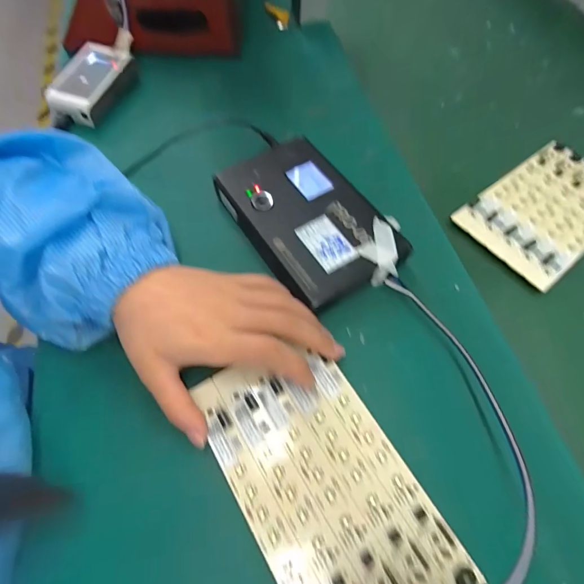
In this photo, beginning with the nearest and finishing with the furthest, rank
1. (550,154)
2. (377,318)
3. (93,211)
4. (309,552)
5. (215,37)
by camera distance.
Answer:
(309,552) → (93,211) → (377,318) → (550,154) → (215,37)

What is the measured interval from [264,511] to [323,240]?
189mm

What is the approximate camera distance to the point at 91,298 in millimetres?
230

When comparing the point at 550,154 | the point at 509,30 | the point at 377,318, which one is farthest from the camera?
the point at 509,30

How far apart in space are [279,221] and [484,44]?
46.2cm

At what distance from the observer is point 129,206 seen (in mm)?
253

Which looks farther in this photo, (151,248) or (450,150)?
(450,150)

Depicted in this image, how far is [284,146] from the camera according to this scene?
33.6 cm

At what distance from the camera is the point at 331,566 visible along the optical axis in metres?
0.204

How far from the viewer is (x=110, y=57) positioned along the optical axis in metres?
0.391

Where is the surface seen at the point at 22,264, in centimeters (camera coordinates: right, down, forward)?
(-17.7, -1.8, 23.5)

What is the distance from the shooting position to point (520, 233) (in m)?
0.327

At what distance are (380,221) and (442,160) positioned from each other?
0.231 metres

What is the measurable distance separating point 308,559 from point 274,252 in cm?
20.1

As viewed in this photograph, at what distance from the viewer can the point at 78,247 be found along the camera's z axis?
22.7cm

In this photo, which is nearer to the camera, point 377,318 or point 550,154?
point 377,318

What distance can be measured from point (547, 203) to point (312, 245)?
252 millimetres

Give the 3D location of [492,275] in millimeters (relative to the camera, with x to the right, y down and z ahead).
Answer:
(185, -15, 329)

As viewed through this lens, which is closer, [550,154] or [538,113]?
[550,154]

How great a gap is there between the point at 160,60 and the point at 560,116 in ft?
1.637

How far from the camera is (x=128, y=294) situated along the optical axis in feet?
0.766

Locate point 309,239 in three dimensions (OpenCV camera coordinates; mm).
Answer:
(14, -42, 283)

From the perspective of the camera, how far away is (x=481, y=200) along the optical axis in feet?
1.121
